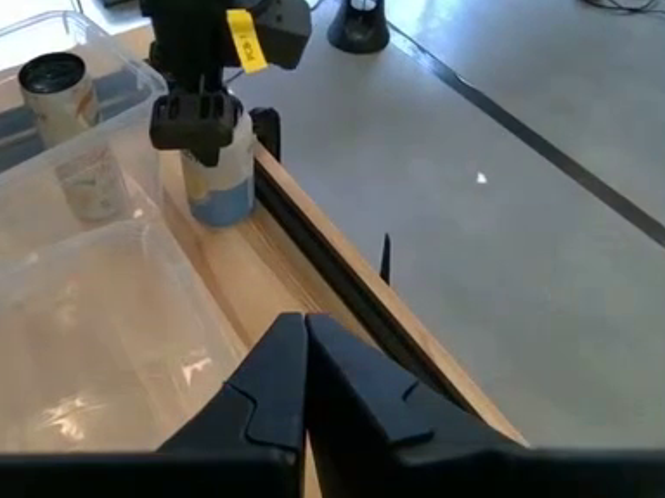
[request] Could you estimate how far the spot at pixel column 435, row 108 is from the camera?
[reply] ~203.1 centimetres
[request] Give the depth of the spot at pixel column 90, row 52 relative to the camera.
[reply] ~47.8 centimetres
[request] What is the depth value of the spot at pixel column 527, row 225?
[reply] ~172.7 centimetres
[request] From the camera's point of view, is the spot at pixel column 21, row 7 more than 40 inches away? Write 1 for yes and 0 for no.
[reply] 1
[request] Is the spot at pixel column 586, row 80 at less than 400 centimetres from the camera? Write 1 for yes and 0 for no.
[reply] 1
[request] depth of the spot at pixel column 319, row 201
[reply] ~171.5 centimetres
